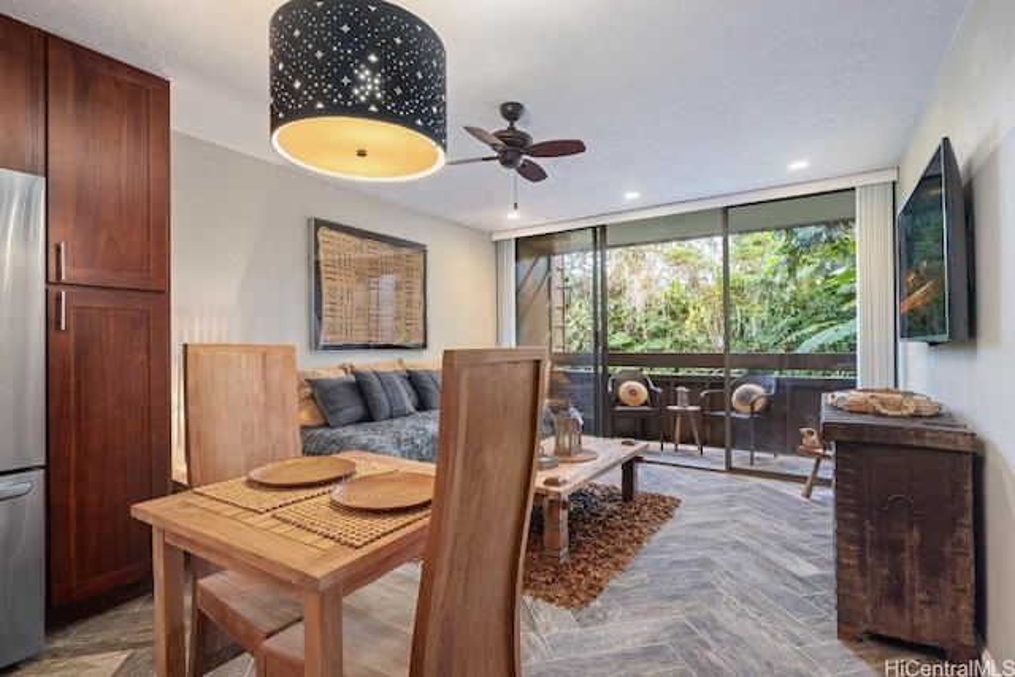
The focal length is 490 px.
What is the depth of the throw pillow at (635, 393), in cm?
524.2
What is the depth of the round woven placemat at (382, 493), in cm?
137.9
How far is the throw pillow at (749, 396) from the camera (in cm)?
448.8
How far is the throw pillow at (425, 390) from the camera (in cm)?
430.1
